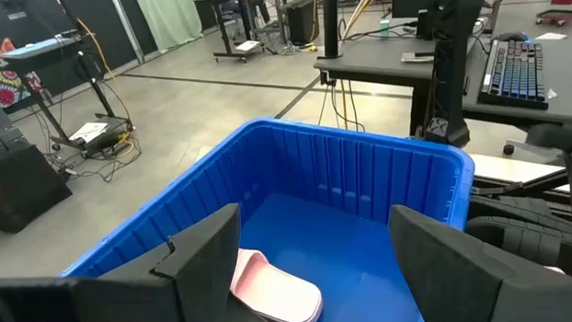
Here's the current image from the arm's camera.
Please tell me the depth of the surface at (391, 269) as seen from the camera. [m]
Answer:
Its depth is about 0.529 metres.
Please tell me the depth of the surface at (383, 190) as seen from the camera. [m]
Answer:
Its depth is about 0.567 metres.
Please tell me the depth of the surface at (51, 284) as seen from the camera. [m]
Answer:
Its depth is about 0.035 metres.
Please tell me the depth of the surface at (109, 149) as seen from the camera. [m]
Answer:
Its depth is about 2.802 metres.
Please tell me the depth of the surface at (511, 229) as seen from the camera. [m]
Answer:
Its depth is about 0.456 metres.
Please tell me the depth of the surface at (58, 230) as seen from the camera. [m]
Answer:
Its depth is about 2.025 metres.
